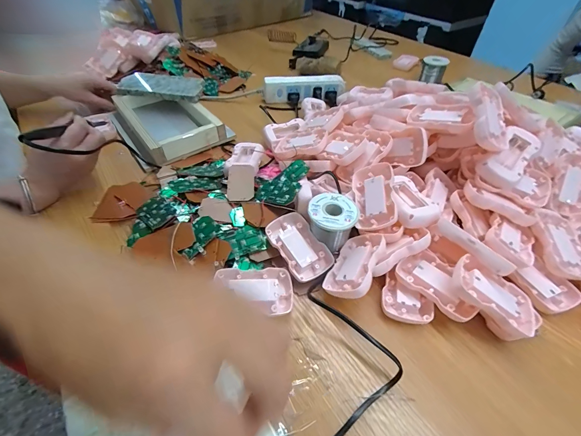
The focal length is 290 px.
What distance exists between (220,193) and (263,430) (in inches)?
12.76

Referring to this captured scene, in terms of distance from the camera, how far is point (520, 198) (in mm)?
375

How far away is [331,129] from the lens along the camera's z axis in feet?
1.591

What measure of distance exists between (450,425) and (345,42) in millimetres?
1136

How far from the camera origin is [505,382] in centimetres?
28.3

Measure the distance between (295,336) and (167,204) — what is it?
245 millimetres

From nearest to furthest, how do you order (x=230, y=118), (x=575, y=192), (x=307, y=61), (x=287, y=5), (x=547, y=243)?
1. (x=547, y=243)
2. (x=575, y=192)
3. (x=230, y=118)
4. (x=307, y=61)
5. (x=287, y=5)

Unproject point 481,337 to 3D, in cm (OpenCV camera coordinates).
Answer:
(20.7, 12.9, 30.9)

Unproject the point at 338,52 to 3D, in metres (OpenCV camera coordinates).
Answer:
(0.169, -0.582, 1.004)

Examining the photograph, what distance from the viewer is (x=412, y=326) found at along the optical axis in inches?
12.44

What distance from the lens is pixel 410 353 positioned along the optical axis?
29.8 cm

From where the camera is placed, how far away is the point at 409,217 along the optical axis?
0.337 m

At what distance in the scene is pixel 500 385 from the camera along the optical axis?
0.282 m

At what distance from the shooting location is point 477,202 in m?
0.368

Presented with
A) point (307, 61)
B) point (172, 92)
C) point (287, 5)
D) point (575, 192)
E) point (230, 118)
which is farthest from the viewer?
point (287, 5)

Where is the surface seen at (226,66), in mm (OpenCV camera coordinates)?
(-183, -431, 811)

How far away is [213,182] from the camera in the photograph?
44.5 centimetres

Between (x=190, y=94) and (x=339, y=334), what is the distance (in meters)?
0.546

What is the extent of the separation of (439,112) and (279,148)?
0.252 metres

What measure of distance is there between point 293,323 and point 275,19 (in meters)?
1.395

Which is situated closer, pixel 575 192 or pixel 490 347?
pixel 490 347

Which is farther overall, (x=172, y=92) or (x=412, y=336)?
(x=172, y=92)

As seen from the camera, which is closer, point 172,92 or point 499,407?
point 499,407
